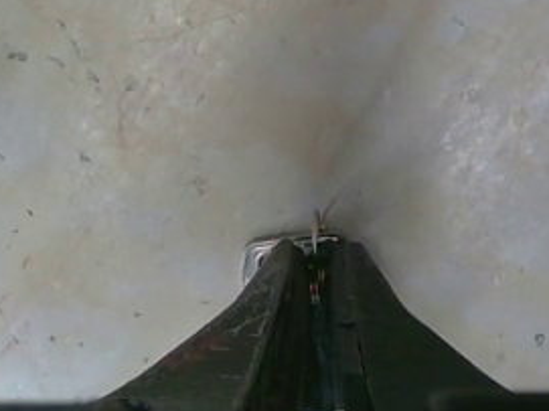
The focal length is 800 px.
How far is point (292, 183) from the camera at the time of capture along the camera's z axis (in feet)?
0.508

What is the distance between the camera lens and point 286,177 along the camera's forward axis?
155 mm

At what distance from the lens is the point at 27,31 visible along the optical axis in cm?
14.9

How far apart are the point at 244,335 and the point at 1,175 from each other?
8.2 centimetres

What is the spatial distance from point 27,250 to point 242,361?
88mm

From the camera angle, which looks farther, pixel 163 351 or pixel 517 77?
pixel 163 351

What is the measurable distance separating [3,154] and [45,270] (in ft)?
0.082

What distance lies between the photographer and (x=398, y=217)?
156 mm

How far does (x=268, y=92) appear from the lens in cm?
14.9

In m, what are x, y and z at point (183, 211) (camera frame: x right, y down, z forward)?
(-0.018, 0.001, 0.159)

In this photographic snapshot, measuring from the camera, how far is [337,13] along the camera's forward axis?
14.3cm

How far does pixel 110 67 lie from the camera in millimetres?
150

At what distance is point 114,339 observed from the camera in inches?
6.70

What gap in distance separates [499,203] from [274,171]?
44 millimetres

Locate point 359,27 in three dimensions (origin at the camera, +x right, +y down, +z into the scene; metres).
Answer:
(0.016, -0.033, 0.143)

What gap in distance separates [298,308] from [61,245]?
5.6cm

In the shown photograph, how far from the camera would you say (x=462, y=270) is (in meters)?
0.159

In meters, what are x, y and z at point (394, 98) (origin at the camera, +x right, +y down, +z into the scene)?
(0.023, -0.020, 0.147)

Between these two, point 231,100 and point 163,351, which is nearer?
point 231,100

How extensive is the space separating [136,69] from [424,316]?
2.97 inches
